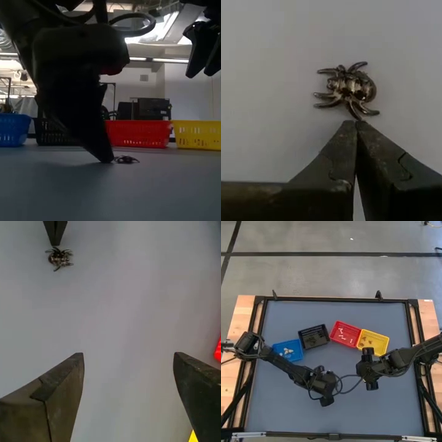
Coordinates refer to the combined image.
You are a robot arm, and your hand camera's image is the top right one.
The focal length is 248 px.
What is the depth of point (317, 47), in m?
0.113
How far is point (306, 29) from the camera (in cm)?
11.4
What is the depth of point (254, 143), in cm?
10.3
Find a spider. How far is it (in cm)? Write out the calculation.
Location: (347, 90)
Endpoints: (314, 95), (376, 89)
Size in the image = sqrt((376 - 314)^2 + (95 - 89)^2) = 62 px
Real size: about 2.8 cm
Depth = focal length * real size / size in the image = 248 * 2.8 / 62 = 11.2 cm
